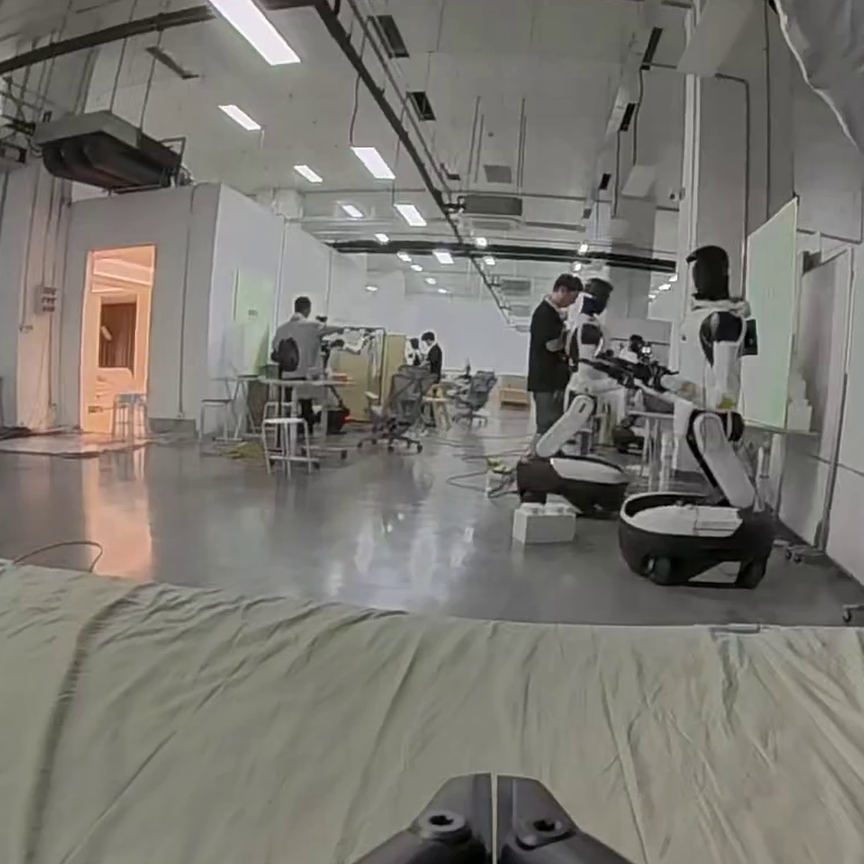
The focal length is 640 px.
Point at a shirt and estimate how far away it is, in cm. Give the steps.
Location: (548, 368)
Endpoints: (547, 298), (547, 392)
Span in pixels = 392 − 298 = 94 px
Actual span ≈ 69.5 cm
Depth = focal length × actual span ÷ span in pixels = 640 × 69.5 ÷ 94 = 473.2 cm
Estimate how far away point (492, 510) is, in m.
4.281
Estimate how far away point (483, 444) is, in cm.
666.7
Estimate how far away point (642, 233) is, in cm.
695.9
